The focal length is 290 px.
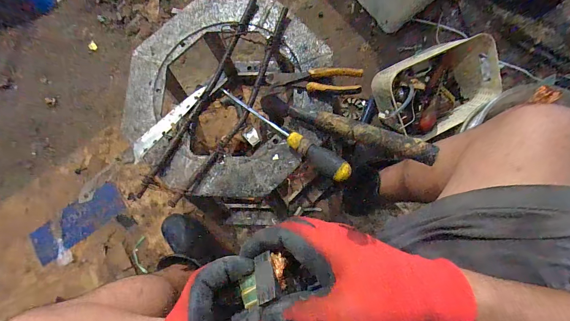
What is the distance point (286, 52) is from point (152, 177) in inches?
13.30

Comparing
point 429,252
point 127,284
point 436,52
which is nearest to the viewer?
point 429,252

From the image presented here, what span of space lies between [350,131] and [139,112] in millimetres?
391

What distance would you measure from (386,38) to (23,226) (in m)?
1.26

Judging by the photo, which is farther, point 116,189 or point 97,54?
point 97,54

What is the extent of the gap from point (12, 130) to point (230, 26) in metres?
0.93

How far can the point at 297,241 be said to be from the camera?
9.19 inches

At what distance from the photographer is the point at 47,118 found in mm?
999

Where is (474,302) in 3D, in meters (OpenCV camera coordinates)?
(0.134, 0.100, 0.203)

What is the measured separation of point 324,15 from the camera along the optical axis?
3.115ft

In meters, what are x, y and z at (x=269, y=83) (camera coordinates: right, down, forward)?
(-0.029, -0.145, 0.548)

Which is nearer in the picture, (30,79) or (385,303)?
(385,303)

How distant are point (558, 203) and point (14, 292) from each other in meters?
1.24

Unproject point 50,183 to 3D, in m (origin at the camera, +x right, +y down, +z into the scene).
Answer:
(-0.743, 0.072, 0.924)

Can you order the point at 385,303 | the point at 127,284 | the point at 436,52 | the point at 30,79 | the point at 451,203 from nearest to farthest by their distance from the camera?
the point at 385,303, the point at 451,203, the point at 127,284, the point at 436,52, the point at 30,79

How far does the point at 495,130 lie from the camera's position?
41.4 centimetres

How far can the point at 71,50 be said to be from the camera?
103.5cm

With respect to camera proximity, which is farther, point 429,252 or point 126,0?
point 126,0

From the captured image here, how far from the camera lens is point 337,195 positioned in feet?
2.71

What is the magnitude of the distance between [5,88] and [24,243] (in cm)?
56.4

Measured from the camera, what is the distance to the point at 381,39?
91.8 cm

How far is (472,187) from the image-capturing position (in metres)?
0.40

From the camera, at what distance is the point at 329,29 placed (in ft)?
3.13
